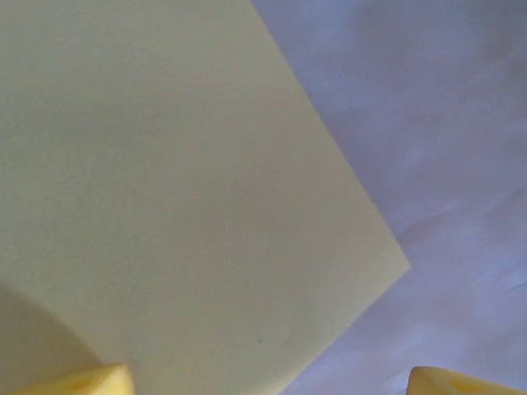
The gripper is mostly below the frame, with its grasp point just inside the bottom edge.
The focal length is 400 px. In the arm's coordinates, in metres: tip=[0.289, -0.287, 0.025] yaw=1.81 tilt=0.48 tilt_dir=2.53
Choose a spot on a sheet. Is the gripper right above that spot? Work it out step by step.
Sheet: pixel (150, 194)
Spot straight below the gripper: (253, 363)
Gap right in the picture ~ -0.024 m
Gap up in the picture ~ 0.044 m
Picture right, in the arm's axes = (cos(yaw), sin(yaw)) = (cos(1.81), sin(1.81)) = (-0.237, 0.972)
Picture up, in the arm's axes = (-sin(yaw), cos(yaw)) = (-0.972, -0.237)
Move = gap right * picture right + gap up * picture up = -0.024 * (-0.237, 0.972) + 0.044 * (-0.972, -0.237) = (-0.037, -0.034) m
Target = tip + move = (0.289, -0.287) + (-0.037, -0.034) = (0.252, -0.321) m
Distance to move = sqrt((-0.037)**2 + (-0.034)**2) = 0.050 m
Lined up (within 0.02 m)? 0.050 >= 0.02, so no
